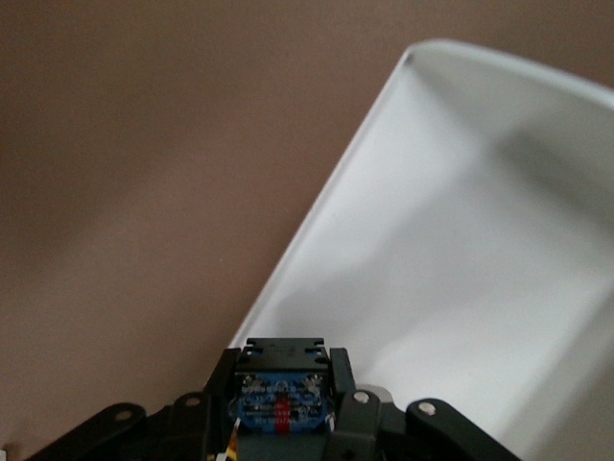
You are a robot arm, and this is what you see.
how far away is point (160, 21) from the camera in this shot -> Around 11.5 in.
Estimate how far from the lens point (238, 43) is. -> Approximately 11.7 in.
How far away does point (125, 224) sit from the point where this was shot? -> I'd say 12.6 in.
